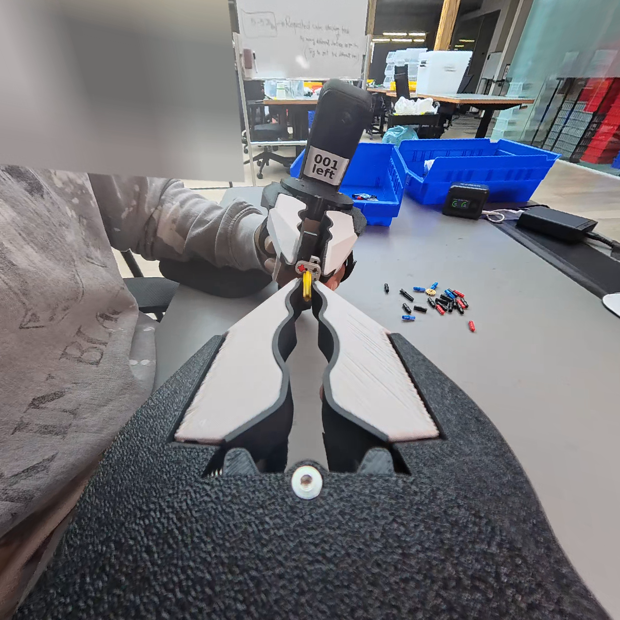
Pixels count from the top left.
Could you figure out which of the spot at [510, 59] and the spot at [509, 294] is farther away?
The spot at [510, 59] lies farther out.
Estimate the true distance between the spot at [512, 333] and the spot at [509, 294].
The distance is about 8.3 cm.
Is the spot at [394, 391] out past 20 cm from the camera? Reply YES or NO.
NO
